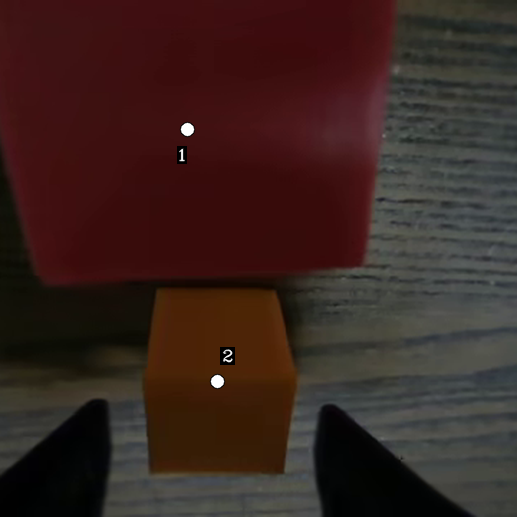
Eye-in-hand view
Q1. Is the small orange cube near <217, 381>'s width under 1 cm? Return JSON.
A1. {"result": false}

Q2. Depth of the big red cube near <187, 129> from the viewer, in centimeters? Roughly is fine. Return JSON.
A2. {"result_cm": 6}

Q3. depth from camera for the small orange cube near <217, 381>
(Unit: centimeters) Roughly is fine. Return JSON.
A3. {"result_cm": 8}

